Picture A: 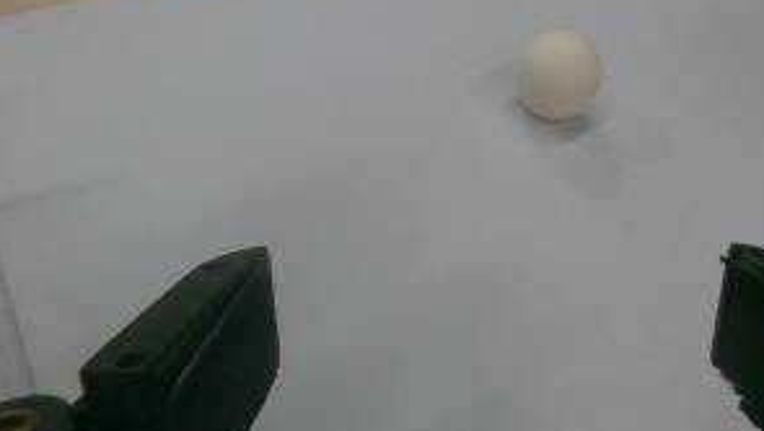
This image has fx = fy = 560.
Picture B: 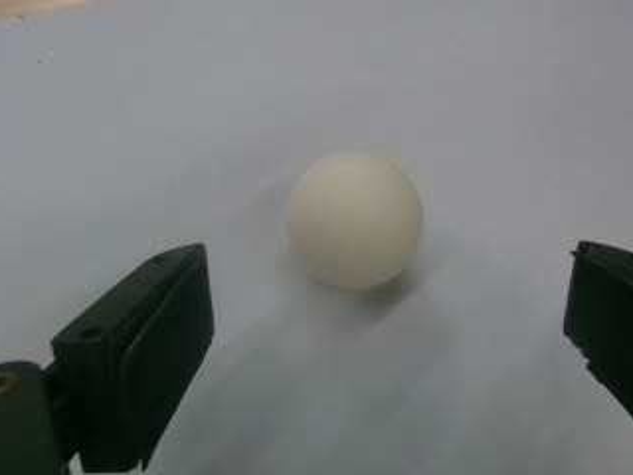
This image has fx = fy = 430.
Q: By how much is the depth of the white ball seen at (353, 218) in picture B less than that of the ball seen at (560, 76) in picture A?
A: 5.4 in
